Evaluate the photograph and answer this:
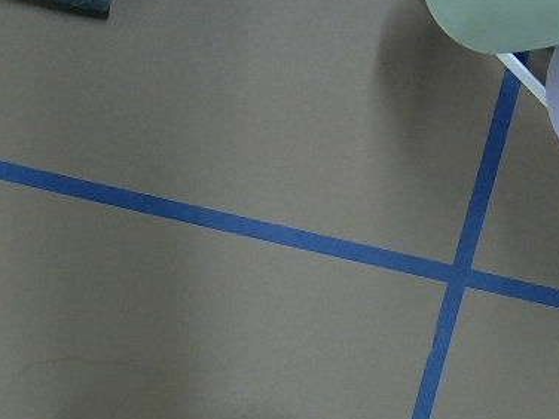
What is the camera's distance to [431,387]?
14.88 inches

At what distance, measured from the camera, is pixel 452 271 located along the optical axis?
1.231 feet

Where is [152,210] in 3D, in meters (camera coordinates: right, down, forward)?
(-0.068, 0.000, 0.369)

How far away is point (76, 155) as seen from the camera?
366 millimetres

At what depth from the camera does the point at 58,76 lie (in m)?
0.36

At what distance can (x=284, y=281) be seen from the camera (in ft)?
1.22

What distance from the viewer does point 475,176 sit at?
0.37m

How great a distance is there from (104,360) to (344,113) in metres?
0.19

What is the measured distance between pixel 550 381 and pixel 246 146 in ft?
0.69

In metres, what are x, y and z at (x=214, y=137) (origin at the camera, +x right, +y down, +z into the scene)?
(-0.035, -0.038, 0.368)

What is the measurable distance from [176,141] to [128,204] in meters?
0.04

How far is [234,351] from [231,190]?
0.09m

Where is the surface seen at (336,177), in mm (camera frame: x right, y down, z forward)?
(31, -17, 371)

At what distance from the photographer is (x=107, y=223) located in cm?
36.9

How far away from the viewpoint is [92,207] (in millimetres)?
368

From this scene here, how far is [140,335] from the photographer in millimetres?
372

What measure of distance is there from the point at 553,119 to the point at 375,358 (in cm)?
15.5

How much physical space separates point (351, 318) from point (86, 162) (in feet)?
0.54
